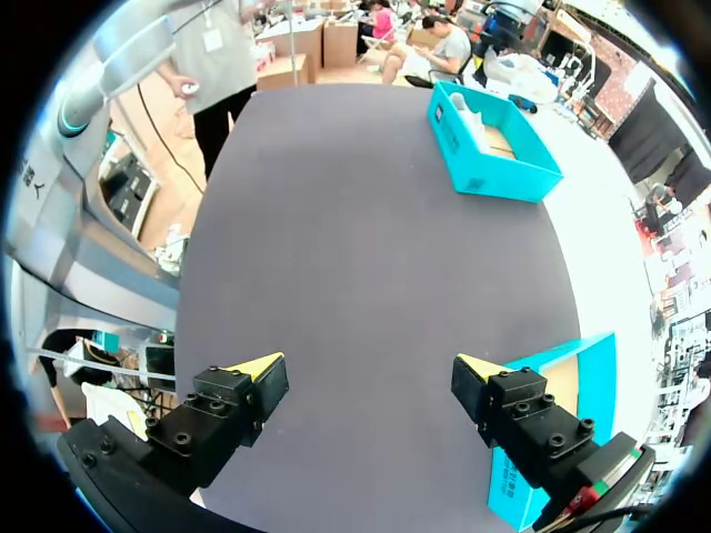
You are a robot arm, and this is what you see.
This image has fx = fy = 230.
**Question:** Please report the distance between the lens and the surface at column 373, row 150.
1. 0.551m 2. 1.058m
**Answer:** 1

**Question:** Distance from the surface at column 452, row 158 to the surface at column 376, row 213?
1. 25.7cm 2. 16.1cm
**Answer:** 1

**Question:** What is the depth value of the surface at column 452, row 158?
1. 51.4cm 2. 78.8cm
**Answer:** 1

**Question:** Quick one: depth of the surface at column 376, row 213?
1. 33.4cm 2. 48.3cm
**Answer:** 2

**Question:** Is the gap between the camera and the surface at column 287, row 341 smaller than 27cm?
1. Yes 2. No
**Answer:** 2

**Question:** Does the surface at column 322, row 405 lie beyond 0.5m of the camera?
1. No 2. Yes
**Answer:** 1

